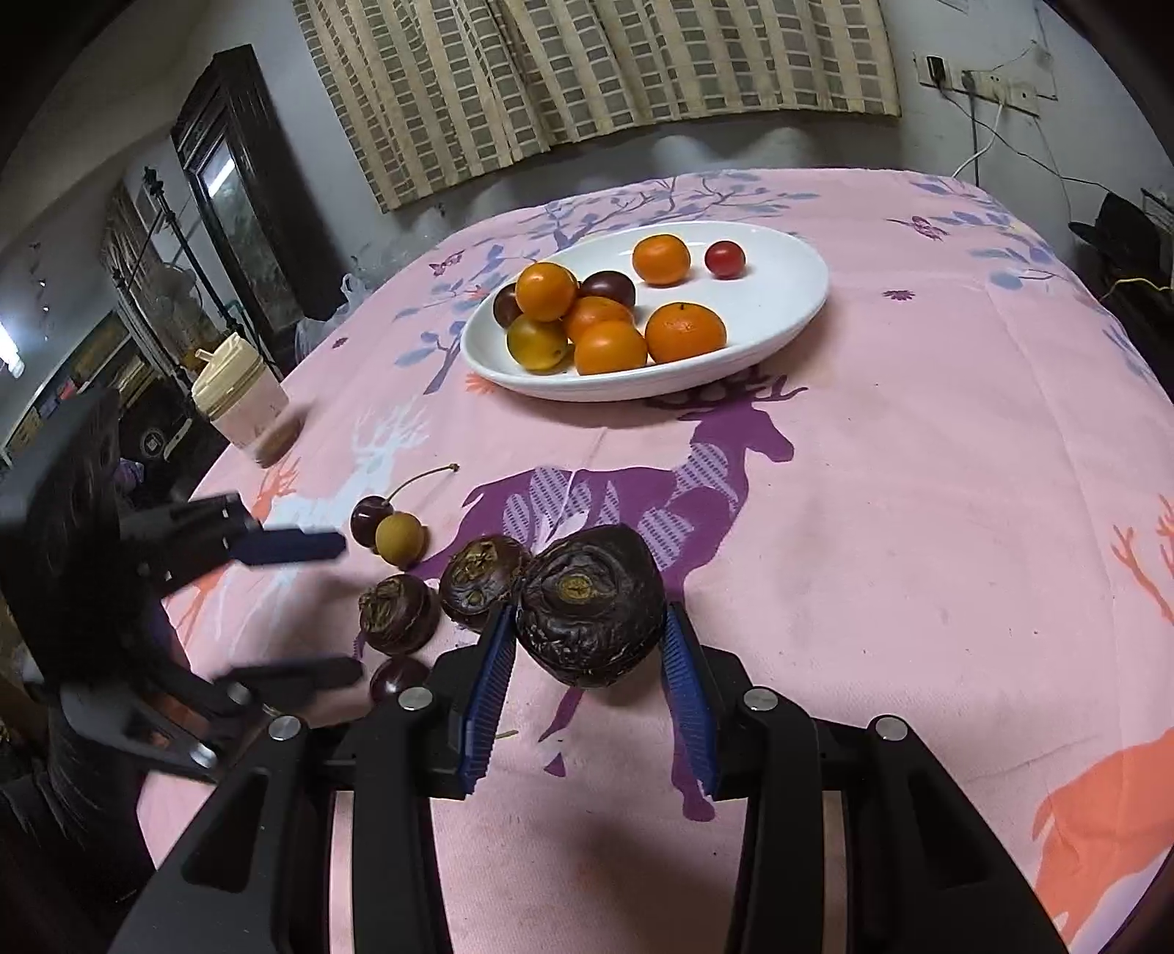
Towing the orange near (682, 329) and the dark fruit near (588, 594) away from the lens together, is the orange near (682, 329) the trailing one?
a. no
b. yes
a. no

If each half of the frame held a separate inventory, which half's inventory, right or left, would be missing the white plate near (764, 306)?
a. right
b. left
b. left

